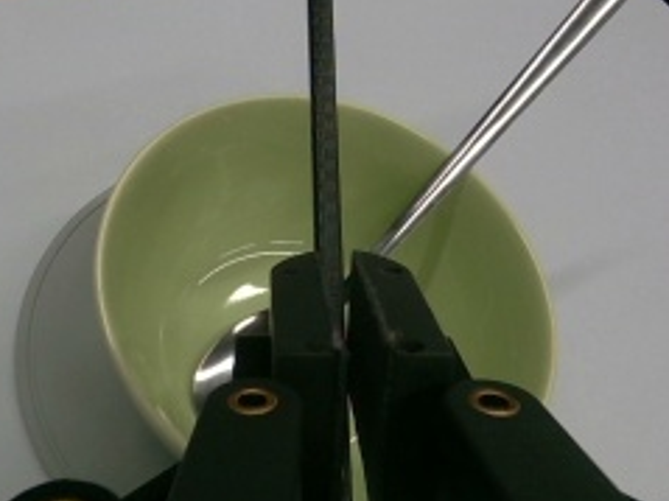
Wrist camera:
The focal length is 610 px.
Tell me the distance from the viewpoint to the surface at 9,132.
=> 22.9 centimeters
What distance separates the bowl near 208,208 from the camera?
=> 19.2 centimeters
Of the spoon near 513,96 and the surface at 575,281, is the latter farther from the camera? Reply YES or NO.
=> YES
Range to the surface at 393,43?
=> 33.4 centimeters
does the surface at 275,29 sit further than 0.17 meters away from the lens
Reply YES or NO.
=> YES
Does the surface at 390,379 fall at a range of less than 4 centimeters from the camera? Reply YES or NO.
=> NO
